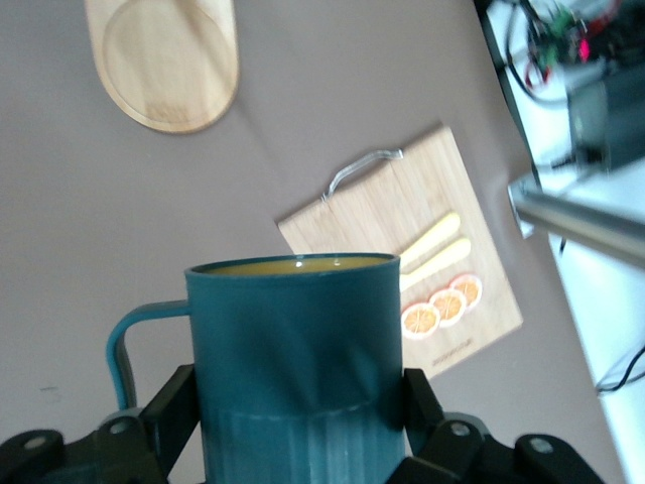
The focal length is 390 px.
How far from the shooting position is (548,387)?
675 millimetres

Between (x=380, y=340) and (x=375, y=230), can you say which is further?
(x=375, y=230)

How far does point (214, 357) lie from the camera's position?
12.2 centimetres

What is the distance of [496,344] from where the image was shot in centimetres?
61.6

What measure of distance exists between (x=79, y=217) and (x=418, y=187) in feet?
1.30

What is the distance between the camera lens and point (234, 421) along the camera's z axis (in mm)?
120

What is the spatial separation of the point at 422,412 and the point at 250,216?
37.9 cm

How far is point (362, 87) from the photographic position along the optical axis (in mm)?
446

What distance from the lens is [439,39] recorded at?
446 millimetres

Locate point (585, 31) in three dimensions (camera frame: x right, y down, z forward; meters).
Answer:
(0.309, -0.256, 0.462)

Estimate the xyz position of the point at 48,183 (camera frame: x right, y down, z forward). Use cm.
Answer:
(-29.5, -6.8, 41.3)

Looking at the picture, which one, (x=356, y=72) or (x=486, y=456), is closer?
(x=486, y=456)

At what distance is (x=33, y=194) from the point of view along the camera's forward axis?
41.4 cm

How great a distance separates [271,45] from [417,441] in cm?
40.9

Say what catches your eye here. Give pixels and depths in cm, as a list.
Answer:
- cup [293, 333]: 11.2 cm

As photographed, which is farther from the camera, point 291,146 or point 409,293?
point 409,293

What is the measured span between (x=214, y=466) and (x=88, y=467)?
0.132 ft

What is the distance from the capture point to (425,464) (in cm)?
8.7
